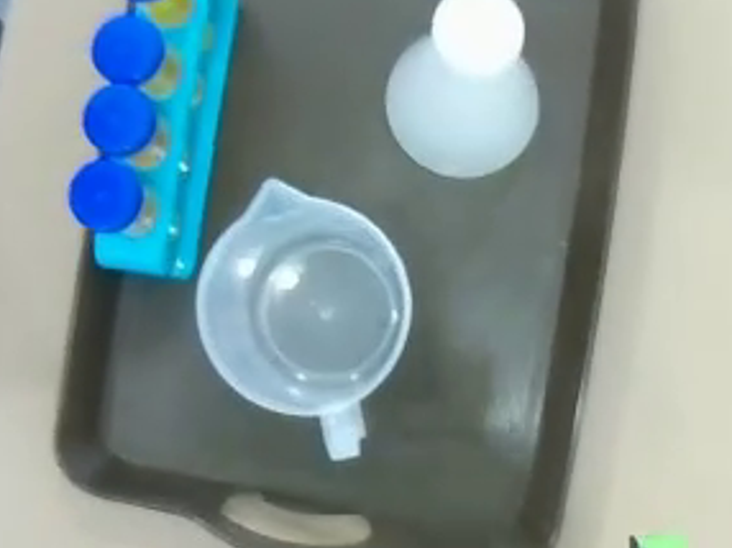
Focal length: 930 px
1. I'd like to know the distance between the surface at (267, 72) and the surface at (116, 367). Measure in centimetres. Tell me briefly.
That's roughly 19.3 centimetres.
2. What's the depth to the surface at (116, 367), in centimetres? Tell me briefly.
Approximately 52.7 centimetres.
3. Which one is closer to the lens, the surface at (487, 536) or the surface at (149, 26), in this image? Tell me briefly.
I'd say the surface at (149, 26).
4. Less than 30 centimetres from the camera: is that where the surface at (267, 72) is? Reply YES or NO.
NO.
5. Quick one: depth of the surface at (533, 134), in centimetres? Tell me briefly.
52.2 centimetres or so.
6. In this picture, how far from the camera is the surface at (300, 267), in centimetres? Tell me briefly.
It's roughly 52.3 centimetres from the lens.
